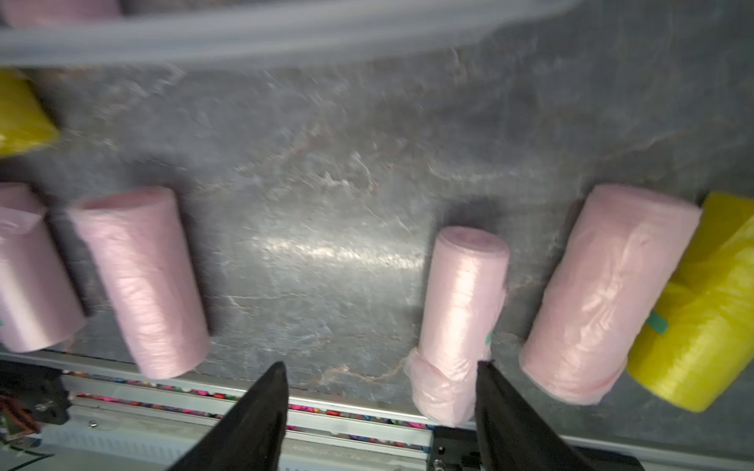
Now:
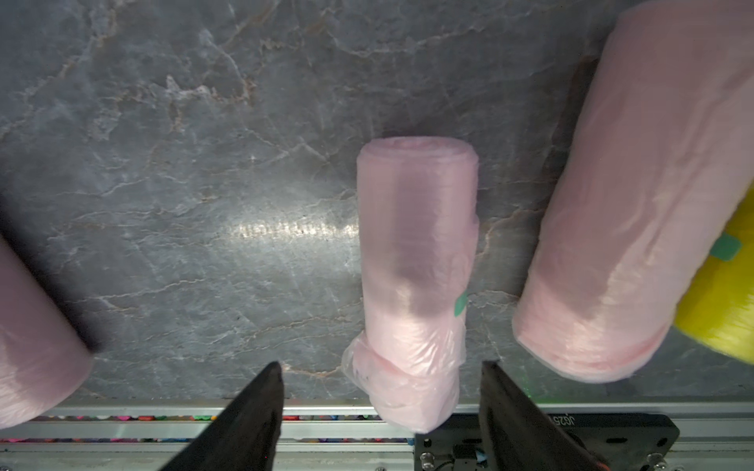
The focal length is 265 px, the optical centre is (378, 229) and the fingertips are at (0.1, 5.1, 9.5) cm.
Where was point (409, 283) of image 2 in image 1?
[458, 319]
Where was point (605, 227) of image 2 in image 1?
[581, 303]
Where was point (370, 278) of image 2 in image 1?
[432, 313]
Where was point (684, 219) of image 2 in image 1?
[624, 305]
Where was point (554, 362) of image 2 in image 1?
[546, 386]
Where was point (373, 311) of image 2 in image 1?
[431, 333]
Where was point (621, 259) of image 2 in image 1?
[589, 323]
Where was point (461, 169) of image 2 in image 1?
[499, 259]
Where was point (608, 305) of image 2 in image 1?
[581, 351]
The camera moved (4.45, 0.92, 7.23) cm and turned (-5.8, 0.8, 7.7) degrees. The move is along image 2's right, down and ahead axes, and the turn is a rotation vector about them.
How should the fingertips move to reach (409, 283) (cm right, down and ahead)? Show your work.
Match in image 1: (458, 319)
Lens distortion: small
Without the rotation = (458, 319) rotated by (5.8, -0.8, -7.7) degrees = (461, 279)
Parallax in x = 461 − 409 = 52 px
Pixels from centre = 461 − 378 = 83 px
Depth = (focal length × move right − pixels from centre × move ahead) ÷ parallax = (265 × 4.45 − 83 × 7.23) ÷ 52 = (1179.25 − 600.09) ÷ 52 = 579.16 ÷ 52 = 11.1 cm
Right of the camera ≈ 1.3 cm
Down from the camera ≈ 2.1 cm
From the fingertips = (right, down, depth) − fingertips = (1.3, 2.1, 11.1) − (0.1, 5.1, 9.5) = (1.2, -3.0, 1.6) cm
Between the fingers? no
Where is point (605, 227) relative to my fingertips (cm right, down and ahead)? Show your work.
Match in image 1: (581, 303)
Lens distortion: small
Without the rotation = (581, 303) rotated by (5.8, -0.8, -7.7) degrees = (578, 248)
Parallax in x = 578 − 605 = -27 px
Pixels from centre = 578 − 378 = 200 px
Depth = (focal length × move right − pixels from centre × move ahead) ÷ parallax = (265 × 4.45 − 200 × 7.23) ÷ (-27) = (1179.25 − 1446) ÷ (-27) = -266.75 ÷ (-27) = 9.9 cm
Right of the camera = (x − centre x) × depth ÷ focal length = (605 − 378) × 9.9 ÷ 265 = 8.5 cm
Down from the camera = (y − centre y) × depth ÷ focal length = (227 − 229) × 9.9 ÷ 265 = -0.1 cm
From the fingertips = (right, down, depth) − fingertips = (8.5, -0.1, 9.9) − (0.1, 5.1, 9.5) = (8.4, -5.2, 0.4) cm
Between the fingers? no
